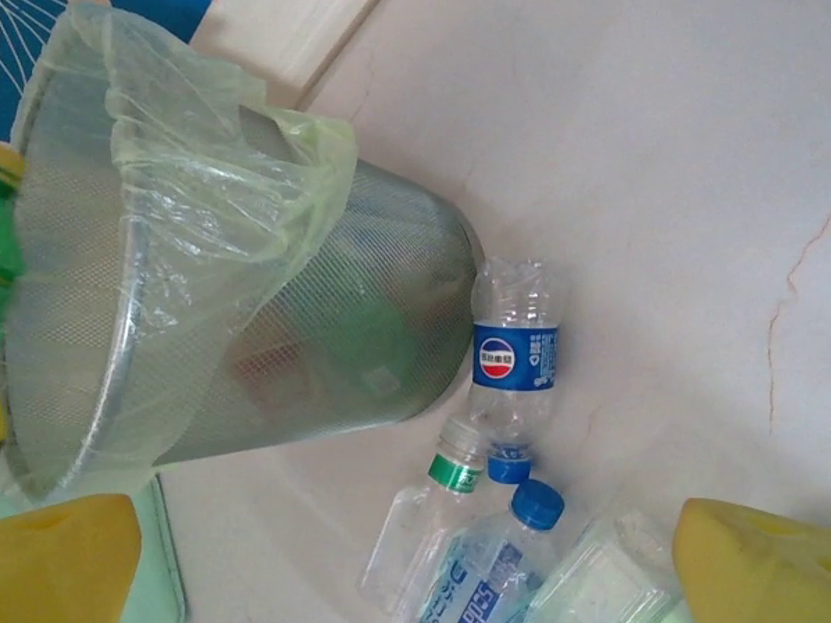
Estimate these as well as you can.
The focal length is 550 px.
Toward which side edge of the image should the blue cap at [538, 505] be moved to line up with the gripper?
Left
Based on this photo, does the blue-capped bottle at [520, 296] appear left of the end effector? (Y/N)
N
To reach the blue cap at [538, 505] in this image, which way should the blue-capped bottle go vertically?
Down
